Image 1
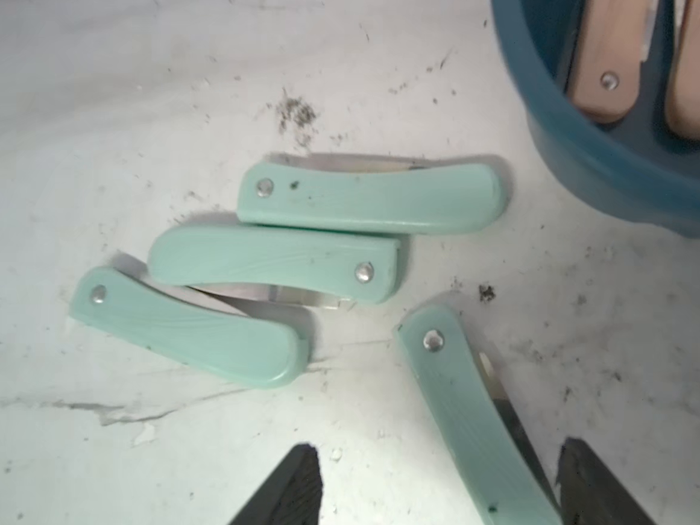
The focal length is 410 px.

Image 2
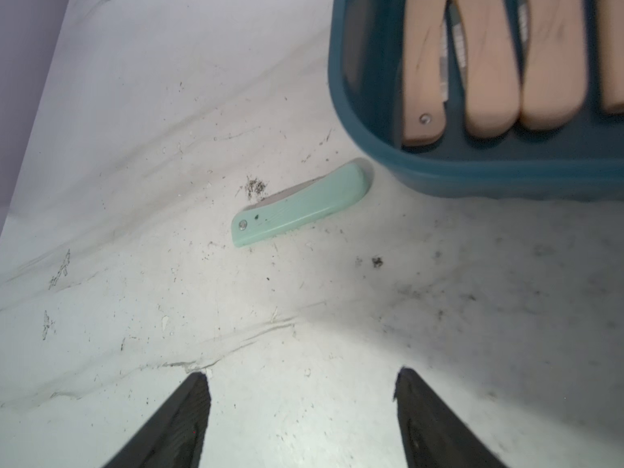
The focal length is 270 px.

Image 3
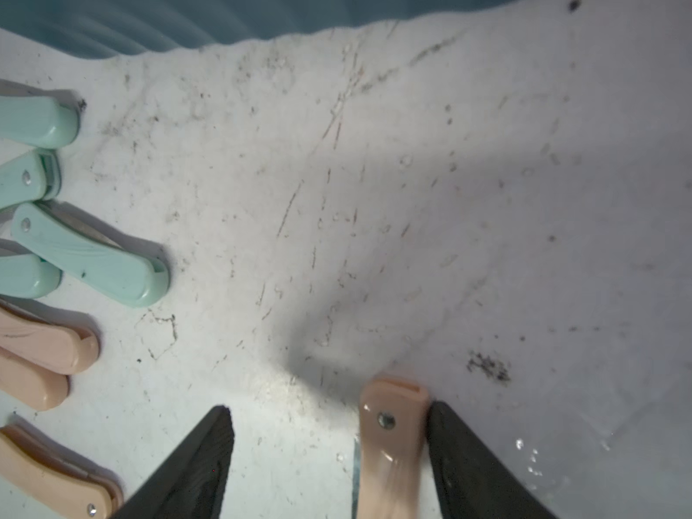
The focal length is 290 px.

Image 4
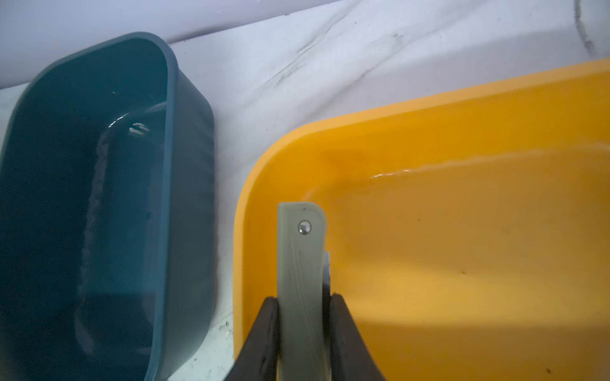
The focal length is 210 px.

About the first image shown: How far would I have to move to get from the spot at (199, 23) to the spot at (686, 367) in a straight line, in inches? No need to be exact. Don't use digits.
Nine inches
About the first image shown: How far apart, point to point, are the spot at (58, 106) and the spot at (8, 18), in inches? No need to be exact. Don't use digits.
Two inches
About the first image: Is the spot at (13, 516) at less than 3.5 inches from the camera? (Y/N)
N
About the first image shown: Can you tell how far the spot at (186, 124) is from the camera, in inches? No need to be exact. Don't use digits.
Seven inches
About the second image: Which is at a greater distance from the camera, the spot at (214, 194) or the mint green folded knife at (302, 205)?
The spot at (214, 194)
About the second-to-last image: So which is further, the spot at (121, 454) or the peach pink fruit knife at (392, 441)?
The spot at (121, 454)
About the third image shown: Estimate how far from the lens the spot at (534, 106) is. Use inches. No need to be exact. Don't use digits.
Three inches
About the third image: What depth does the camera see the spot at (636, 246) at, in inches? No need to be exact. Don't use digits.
Three inches
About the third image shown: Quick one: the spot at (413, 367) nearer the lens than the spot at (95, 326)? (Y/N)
Y
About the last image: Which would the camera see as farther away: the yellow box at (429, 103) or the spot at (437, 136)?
The spot at (437, 136)
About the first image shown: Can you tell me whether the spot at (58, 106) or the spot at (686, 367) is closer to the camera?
The spot at (686, 367)
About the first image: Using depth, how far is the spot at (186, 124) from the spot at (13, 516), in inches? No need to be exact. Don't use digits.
Six inches
